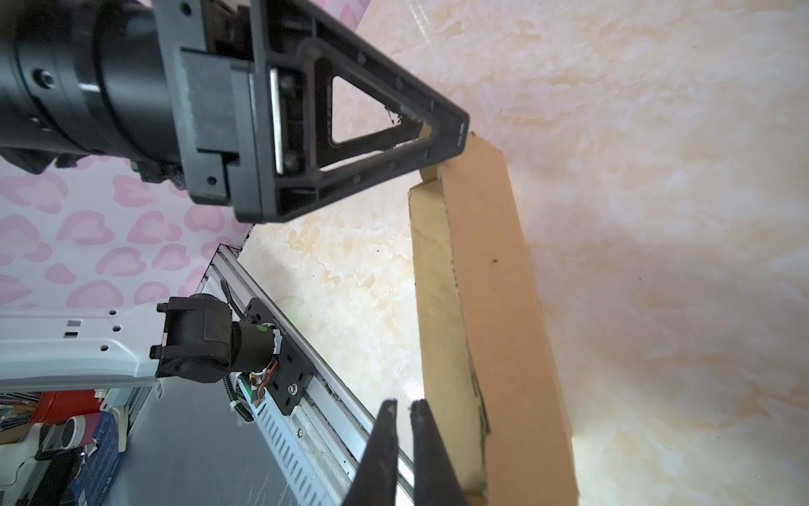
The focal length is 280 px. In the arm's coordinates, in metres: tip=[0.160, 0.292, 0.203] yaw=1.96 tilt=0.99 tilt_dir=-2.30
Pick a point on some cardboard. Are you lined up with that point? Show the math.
Cardboard: pixel (493, 394)
Where the gripper would land, going straight down: (522, 391)
Offset right in the picture ~ 0.023 m, ignoring height (the point only appears left of the landing spot because of the viewpoint)
Offset up in the picture ~ 0.004 m
Picture right, in the arm's axes = (cos(yaw), sin(yaw)) = (cos(1.96), sin(1.96)) = (-0.379, 0.925)
Picture up, in the arm's axes = (-sin(yaw), cos(yaw)) = (-0.925, -0.379)
Move = offset right * picture right + offset up * picture up = 0.023 * (-0.379, 0.925) + 0.004 * (-0.925, -0.379) = (-0.012, 0.020) m
Target = tip + move = (0.160, 0.292) + (-0.012, 0.020) = (0.148, 0.312) m
Length of the move = sqrt((-0.012)**2 + 0.020**2) = 0.023 m
Lined up (within 0.02 m)? 0.023 >= 0.02, so no
